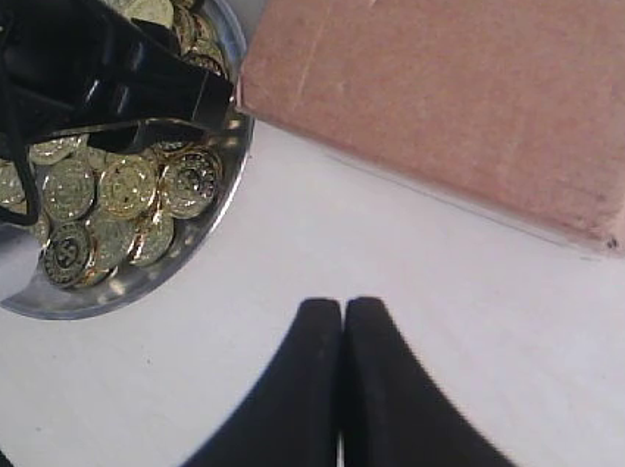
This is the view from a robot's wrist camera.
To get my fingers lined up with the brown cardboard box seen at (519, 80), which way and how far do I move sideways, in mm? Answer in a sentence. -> That's 56mm to the right.
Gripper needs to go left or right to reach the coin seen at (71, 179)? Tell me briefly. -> Left, no doubt.
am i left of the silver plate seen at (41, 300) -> nope
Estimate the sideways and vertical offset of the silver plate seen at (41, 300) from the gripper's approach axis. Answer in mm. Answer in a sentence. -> The gripper should go 156mm to the left and 135mm down.
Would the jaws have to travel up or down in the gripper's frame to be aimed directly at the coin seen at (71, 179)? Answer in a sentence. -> In the gripper's own frame, the vertical direction toward the coin seen at (71, 179) is down.
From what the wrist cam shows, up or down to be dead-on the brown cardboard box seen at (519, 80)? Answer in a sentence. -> Move up in the image.
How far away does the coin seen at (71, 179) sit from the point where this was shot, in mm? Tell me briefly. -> Depth: 393mm.
